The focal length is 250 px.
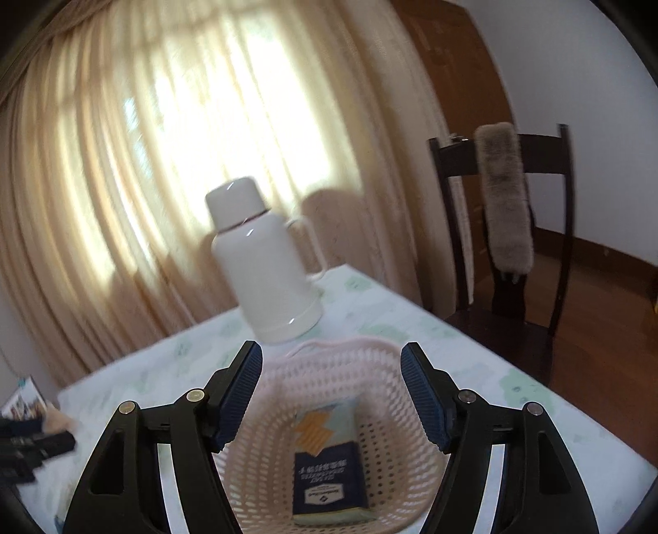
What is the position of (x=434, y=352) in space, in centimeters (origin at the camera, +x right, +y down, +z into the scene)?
(11.7, 8.3, 25.6)

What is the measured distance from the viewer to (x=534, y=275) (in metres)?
1.340

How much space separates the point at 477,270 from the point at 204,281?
1484 mm

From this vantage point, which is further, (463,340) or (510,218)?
(510,218)

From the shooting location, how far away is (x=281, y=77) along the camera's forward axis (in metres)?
0.720

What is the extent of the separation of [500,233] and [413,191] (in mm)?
602

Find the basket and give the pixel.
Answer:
(394, 369)

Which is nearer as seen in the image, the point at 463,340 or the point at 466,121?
the point at 463,340

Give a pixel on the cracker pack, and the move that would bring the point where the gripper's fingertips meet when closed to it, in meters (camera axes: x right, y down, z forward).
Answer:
[329, 464], offset (-0.002, 0.106, 0.026)

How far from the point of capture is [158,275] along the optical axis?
78.6cm

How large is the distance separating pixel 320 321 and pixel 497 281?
21.23 inches

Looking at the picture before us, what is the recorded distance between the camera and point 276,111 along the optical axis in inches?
29.75

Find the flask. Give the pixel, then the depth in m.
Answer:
(263, 263), 0.333 m

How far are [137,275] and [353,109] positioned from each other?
1.038m

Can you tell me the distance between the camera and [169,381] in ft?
1.153

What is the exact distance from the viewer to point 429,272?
117.1 cm

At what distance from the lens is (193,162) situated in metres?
0.722

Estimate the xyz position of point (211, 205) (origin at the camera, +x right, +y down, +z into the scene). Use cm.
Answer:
(-16.5, -10.1, 31.5)

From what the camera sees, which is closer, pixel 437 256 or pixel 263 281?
pixel 263 281

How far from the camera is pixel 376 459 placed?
16.4 cm
